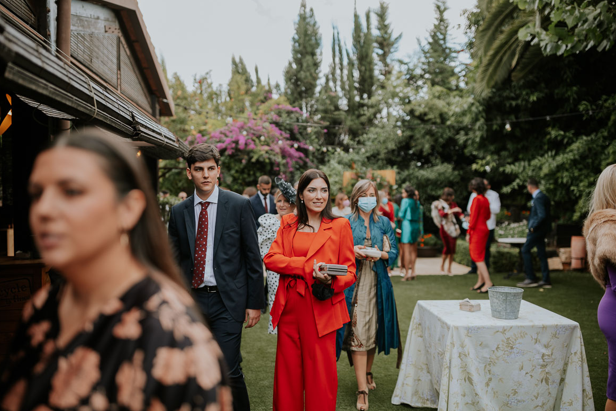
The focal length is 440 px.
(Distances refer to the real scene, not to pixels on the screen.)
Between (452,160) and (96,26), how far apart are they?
14.2 metres

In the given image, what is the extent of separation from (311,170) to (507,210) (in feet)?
48.4

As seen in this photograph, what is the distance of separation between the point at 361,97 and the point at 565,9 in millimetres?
23722

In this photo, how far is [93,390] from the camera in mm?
956

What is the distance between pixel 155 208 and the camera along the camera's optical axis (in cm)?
116

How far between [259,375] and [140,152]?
4.81 metres

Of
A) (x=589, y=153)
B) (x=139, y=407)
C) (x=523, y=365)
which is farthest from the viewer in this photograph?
(x=589, y=153)

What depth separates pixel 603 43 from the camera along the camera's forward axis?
18.3 ft

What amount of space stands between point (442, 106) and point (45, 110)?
49.0 feet

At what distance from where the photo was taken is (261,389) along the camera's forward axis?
428 centimetres

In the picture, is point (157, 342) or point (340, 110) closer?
point (157, 342)

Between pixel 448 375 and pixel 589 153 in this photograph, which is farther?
pixel 589 153

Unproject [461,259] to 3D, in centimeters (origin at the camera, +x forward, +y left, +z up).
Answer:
(1200, -415, -147)

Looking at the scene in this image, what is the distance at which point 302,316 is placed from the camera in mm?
3181

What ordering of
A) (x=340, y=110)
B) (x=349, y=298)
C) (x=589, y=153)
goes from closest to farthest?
(x=349, y=298) → (x=589, y=153) → (x=340, y=110)

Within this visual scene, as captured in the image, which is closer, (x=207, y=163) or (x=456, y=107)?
(x=207, y=163)

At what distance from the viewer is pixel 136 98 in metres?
8.74

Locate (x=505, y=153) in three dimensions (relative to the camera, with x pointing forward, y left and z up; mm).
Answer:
(12524, -5574, 1475)

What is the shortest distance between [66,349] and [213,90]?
23.4 metres

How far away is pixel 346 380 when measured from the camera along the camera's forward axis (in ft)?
14.9

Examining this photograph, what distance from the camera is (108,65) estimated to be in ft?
22.5

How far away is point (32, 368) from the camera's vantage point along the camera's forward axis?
1074 millimetres

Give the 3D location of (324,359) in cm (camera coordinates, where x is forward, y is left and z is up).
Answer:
(315, -11, -109)
